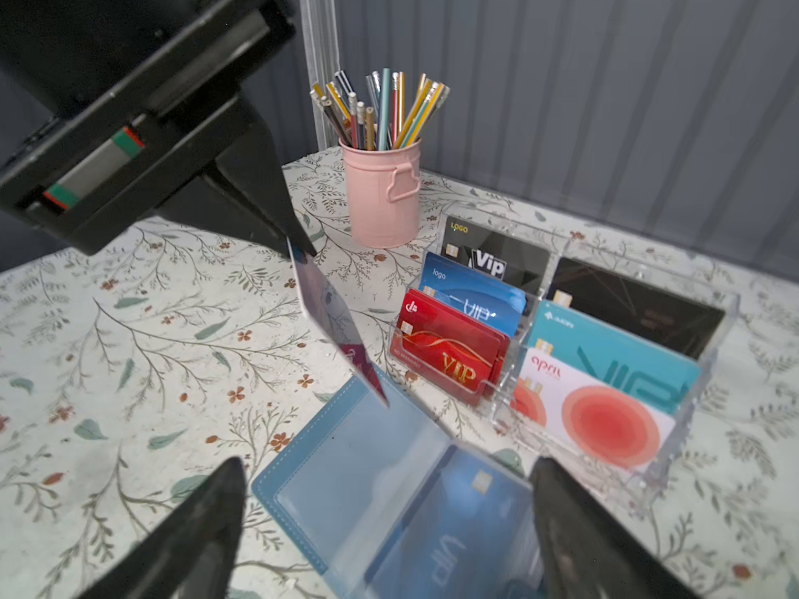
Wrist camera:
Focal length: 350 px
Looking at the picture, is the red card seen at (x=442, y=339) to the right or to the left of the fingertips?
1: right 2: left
1

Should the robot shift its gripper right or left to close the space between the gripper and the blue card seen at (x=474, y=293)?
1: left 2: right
2

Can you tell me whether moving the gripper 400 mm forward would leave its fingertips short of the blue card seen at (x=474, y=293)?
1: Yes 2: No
2

